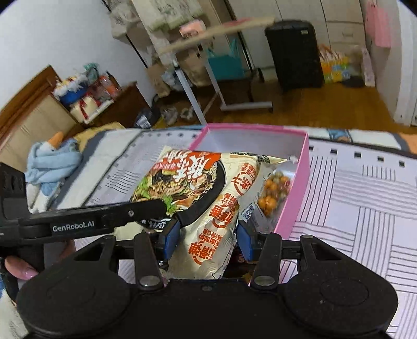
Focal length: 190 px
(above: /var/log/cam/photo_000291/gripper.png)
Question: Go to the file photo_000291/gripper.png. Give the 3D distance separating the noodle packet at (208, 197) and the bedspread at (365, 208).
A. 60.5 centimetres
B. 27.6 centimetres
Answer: B

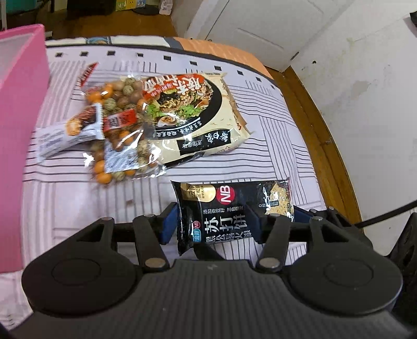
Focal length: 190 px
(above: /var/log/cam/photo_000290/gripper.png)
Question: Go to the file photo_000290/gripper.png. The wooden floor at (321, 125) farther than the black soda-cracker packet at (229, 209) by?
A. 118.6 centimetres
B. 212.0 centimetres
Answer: A

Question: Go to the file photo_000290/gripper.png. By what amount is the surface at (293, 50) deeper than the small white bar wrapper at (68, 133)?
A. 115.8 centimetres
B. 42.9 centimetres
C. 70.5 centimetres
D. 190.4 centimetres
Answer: A

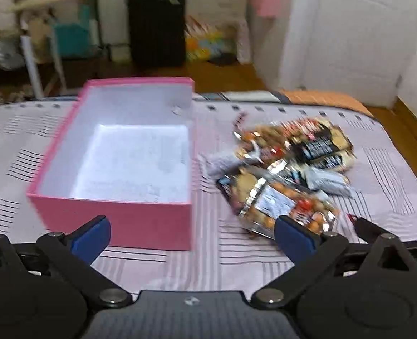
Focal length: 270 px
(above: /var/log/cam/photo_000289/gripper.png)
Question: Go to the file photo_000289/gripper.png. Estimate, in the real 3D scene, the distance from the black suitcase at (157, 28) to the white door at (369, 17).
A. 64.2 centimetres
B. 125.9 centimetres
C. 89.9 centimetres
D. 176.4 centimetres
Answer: B

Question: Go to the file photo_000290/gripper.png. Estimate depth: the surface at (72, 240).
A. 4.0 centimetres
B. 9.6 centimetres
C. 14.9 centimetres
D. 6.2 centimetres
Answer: D

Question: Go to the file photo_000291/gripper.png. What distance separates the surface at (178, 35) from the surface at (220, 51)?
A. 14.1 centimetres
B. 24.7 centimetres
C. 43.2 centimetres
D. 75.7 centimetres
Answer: C

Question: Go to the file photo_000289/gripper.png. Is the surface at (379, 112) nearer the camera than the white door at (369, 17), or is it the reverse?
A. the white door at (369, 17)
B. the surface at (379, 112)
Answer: A

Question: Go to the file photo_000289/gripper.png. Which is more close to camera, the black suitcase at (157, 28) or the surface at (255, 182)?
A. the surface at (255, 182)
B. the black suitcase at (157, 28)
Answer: A

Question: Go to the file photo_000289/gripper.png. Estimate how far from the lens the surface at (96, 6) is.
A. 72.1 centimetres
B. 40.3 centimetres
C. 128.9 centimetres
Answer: C

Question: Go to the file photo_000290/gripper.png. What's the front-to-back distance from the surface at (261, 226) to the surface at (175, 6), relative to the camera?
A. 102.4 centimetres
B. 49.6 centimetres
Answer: A

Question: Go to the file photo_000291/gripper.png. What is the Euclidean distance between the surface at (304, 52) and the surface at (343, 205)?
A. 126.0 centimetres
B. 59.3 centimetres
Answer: A

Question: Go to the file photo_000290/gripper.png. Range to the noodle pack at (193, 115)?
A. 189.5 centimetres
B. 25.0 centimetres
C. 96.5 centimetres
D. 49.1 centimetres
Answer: B

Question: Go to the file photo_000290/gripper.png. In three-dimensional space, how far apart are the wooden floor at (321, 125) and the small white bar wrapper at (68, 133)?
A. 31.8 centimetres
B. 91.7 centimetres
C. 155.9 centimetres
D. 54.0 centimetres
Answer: C

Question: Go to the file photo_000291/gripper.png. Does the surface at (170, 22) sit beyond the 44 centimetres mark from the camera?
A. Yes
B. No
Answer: A

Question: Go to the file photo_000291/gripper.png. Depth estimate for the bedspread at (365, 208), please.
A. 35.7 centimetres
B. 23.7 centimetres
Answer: B

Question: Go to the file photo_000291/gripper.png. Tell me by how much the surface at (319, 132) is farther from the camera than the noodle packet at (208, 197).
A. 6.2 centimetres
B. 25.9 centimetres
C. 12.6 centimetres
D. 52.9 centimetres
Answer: B

